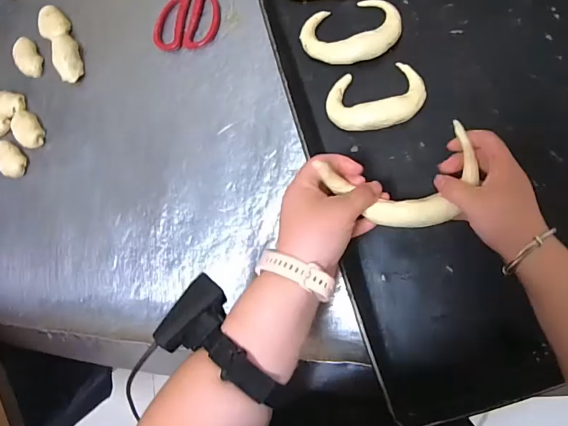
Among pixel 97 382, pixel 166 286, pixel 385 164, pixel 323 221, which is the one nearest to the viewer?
pixel 323 221

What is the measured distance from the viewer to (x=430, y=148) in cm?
44.7

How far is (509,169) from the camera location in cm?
34.0

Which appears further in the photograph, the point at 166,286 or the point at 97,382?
the point at 97,382

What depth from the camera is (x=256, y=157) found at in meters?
0.496

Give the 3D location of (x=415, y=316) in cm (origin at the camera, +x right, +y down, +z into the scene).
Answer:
(13.5, 10.5, 43.0)

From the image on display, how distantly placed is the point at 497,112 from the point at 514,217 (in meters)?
0.162

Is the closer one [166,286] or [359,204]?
[359,204]

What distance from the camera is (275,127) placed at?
1.607 ft

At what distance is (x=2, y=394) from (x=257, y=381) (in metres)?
0.540

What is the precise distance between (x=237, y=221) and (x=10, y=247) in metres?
0.391

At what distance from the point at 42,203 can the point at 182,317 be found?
0.379 m

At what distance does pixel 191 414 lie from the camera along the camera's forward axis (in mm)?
292

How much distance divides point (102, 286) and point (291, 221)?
0.320 meters

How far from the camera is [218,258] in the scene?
1.663ft

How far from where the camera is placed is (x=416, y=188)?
451mm

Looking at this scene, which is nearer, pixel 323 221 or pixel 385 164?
pixel 323 221

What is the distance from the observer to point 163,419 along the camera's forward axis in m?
0.298

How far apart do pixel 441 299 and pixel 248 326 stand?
0.216m

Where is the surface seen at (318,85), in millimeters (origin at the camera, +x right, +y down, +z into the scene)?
(35, -141, 471)

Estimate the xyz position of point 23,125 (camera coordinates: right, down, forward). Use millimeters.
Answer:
(-379, -140, 553)

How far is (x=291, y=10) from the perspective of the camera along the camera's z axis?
0.484m

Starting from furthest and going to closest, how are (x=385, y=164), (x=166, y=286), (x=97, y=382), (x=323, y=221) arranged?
(x=97, y=382) → (x=166, y=286) → (x=385, y=164) → (x=323, y=221)
